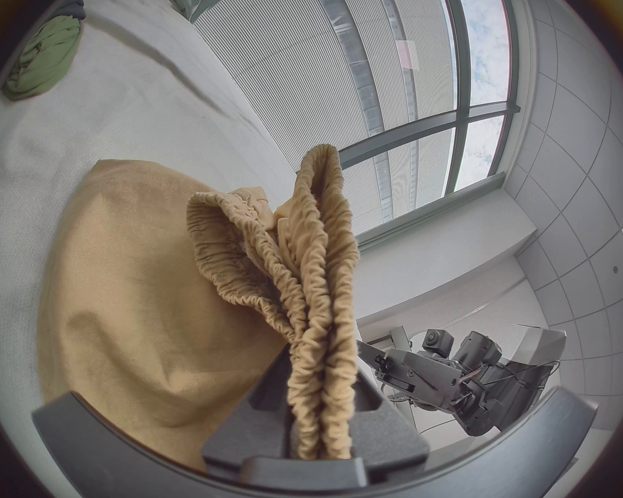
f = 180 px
Straight-line distance, pixel (x=413, y=258) to pixel (x=463, y=311)? Use meters.

About 1.2 m

What's the distance to pixel (x=463, y=311) from the camera position? Use meters.

About 1.9 m

Based on this photo, what's the distance between pixel (x=413, y=332) and pixel (x=412, y=189)? Use meters.

About 1.8 m

How much is the distance from pixel (x=406, y=126) to pixel (x=406, y=193)? Use meters.

About 0.7 m

Judging by depth only, is pixel (x=424, y=153) nearer to the viewer than pixel (x=413, y=332)? Reply YES or NO.

YES

What's the range from the camera to pixel (x=406, y=193)? Use meters.

About 1.7 m

How far away does pixel (x=406, y=126) sit from the point where this was shot? Use meters.

About 1.1 m

